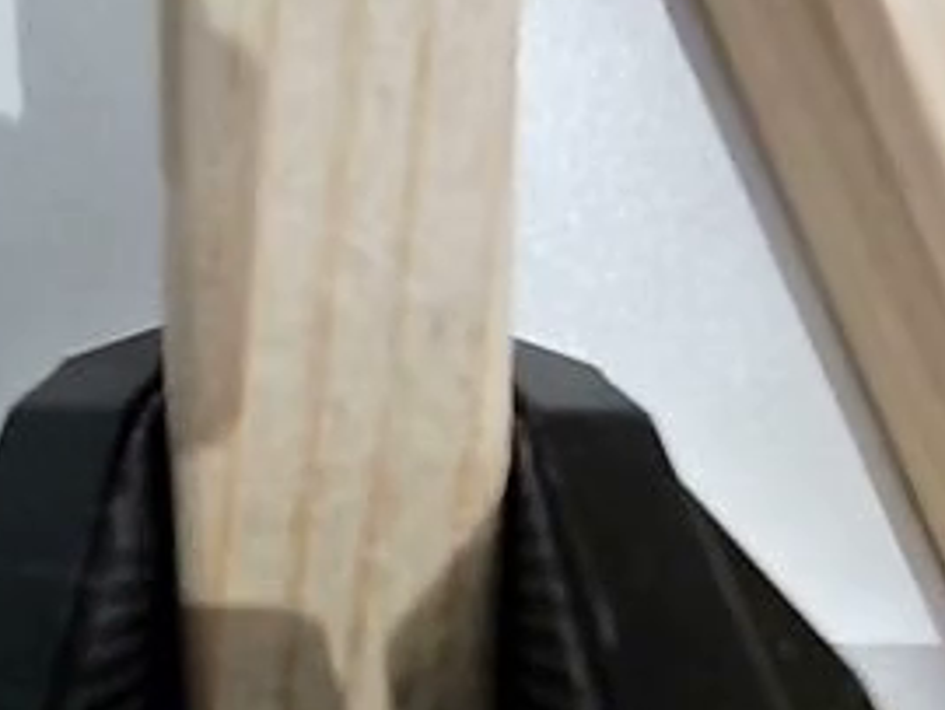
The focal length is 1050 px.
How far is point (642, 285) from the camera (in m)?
0.13
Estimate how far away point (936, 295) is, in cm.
11.0
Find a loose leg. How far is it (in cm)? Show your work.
Position in the image: (330, 162)
Endpoints: (169, 300), (509, 300)
Apparent size = 509 - 169 = 340 px
Real size ≈ 2.2 cm
Depth = focal length · real size / apparent size = 1050 · 2.2 / 340 = 6.8 cm
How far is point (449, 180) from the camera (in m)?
0.07
